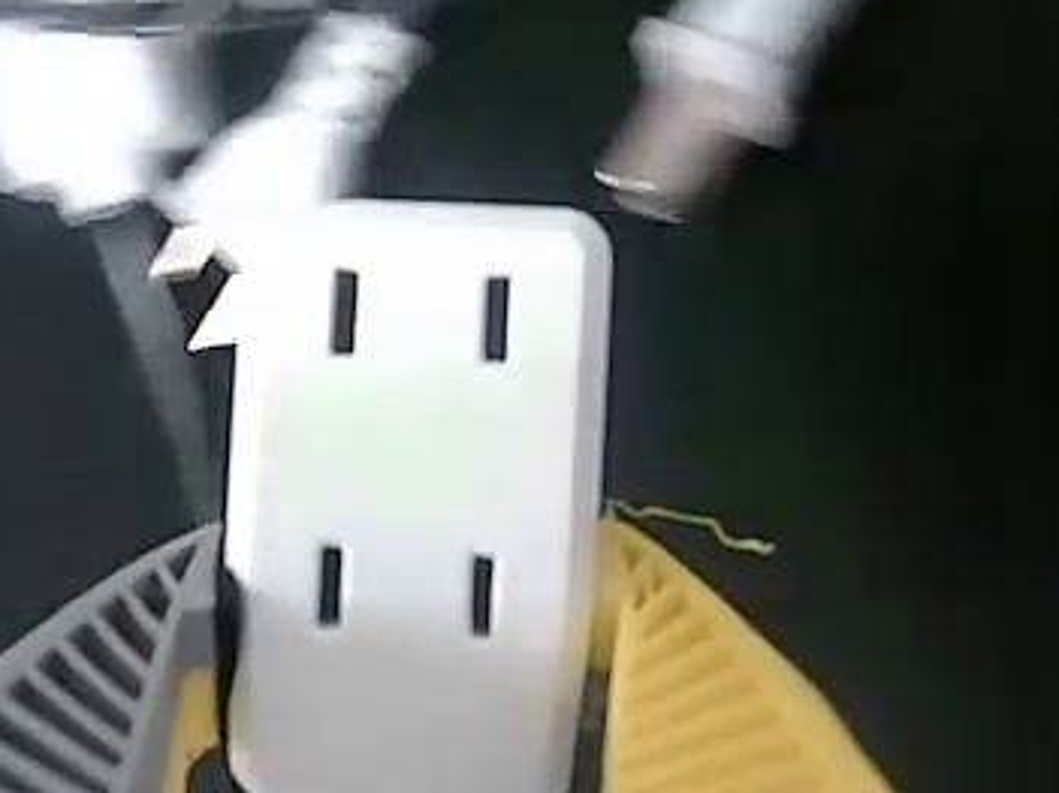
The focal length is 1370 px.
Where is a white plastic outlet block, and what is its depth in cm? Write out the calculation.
Location: (420, 342)
Endpoints: (229, 505), (597, 517)
Apparent size = √((597 − 229)² + (517 − 505)²) = 368 px
Real size ≈ 3.1 cm
Distance = focal length × real size / apparent size = 1370 × 3.1 / 368 = 11.5 cm
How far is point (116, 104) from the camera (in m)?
0.207
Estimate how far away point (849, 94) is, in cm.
17.5
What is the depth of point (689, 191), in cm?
18.3
